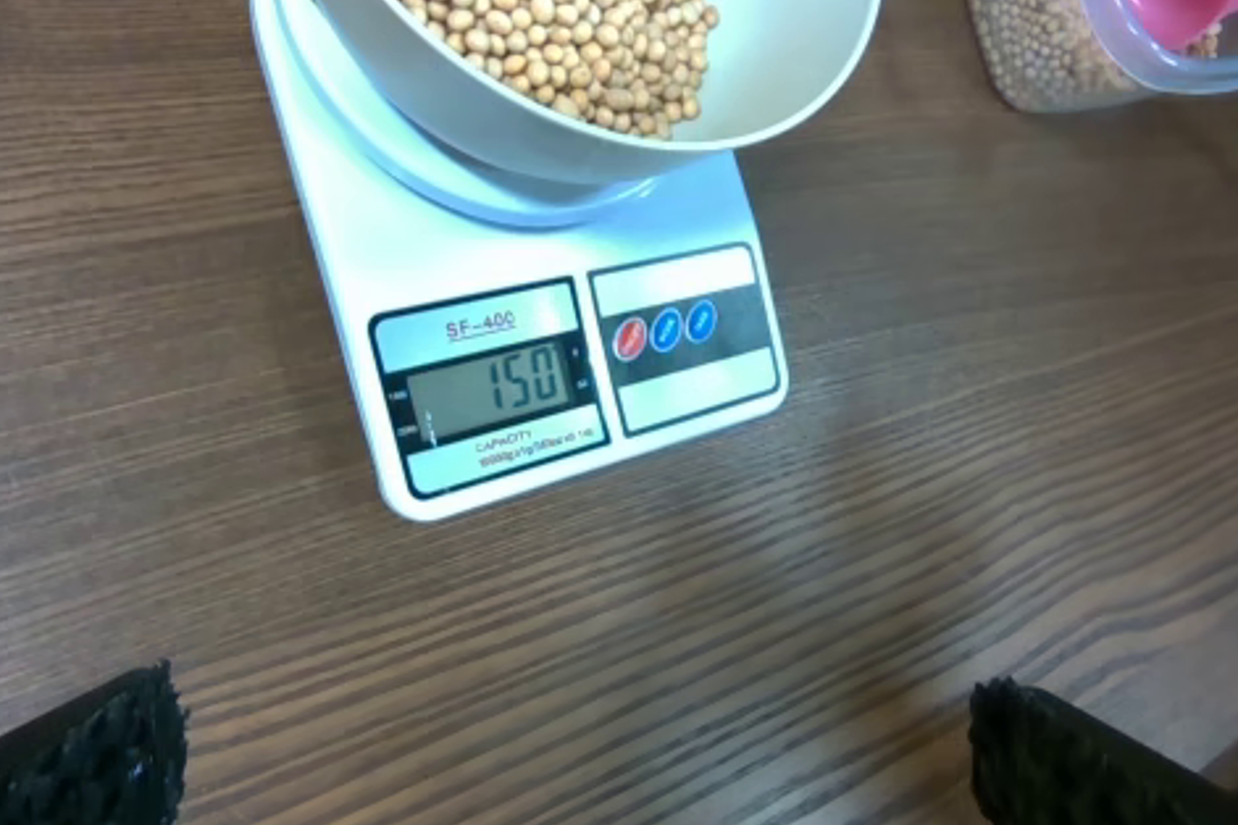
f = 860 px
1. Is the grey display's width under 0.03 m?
Yes
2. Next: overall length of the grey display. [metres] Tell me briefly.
Approximately 0.048 m.
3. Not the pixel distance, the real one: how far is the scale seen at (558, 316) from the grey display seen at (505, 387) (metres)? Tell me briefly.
0.029 m
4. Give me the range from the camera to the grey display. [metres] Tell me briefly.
Close to 0.262 m.
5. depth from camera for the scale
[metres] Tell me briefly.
Roughly 0.270 m.
